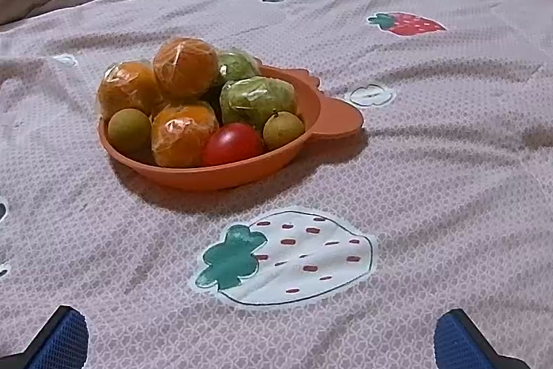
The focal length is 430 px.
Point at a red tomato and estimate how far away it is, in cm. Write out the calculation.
Position in the image: (235, 144)
Edge pixels: (203, 149), (260, 136)
Span in pixels = √((260 − 203)² + (149 − 136)²) = 58 px
Physical span ≈ 3.1 cm
Distance from the camera = focal length × physical span ÷ span in pixels = 430 × 3.1 ÷ 58 = 23.0 cm
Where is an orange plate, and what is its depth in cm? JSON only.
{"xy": [329, 118], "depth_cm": 23.2}
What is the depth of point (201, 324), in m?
0.167
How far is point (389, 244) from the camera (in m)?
0.188
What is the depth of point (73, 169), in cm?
24.5
